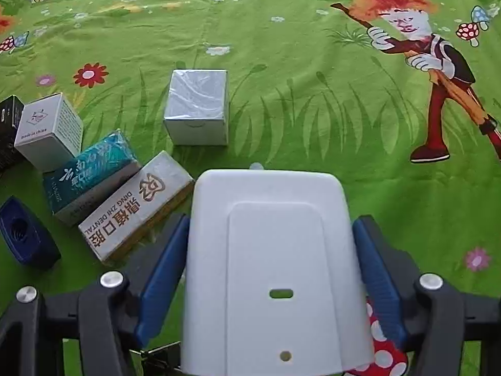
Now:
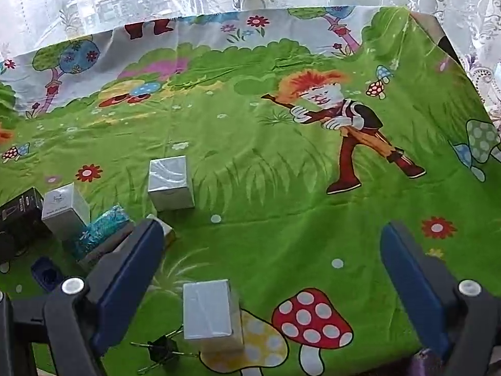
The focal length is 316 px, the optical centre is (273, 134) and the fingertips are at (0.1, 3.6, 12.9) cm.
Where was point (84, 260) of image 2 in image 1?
[63, 212]
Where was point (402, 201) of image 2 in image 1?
[490, 192]
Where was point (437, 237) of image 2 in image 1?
out of view
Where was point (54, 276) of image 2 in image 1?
[25, 230]
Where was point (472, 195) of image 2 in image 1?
out of view
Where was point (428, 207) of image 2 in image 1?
out of view
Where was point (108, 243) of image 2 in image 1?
[98, 190]
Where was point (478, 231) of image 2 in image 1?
out of view
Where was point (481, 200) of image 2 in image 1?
out of view
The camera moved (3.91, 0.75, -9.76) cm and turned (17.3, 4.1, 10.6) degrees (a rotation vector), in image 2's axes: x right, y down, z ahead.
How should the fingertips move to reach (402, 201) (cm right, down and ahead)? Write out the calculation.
Same point in image 1: (490, 192)
Lens distortion: too large to triangulate
Estimated depth ≈ 29.4 cm
Right of the camera ≈ 13.0 cm
Down from the camera ≈ 6.6 cm
From the fingertips = (right, down, depth) - fingertips = (13.0, 6.6, 29.4) - (0.1, 3.6, 12.9) = (12.9, 3.0, 16.5) cm
Between the fingers? no
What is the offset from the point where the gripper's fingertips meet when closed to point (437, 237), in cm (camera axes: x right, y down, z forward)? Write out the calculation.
Same point in image 1: out of view, so can't triangulate
Estimated depth ≈ 25.5 cm
Right of the camera ≈ 15.3 cm
Down from the camera ≈ 9.6 cm
From the fingertips = (right, down, depth) - fingertips = (15.3, 9.6, 25.5) - (0.1, 3.6, 12.9) = (15.2, 6.0, 12.6) cm
Between the fingers? no
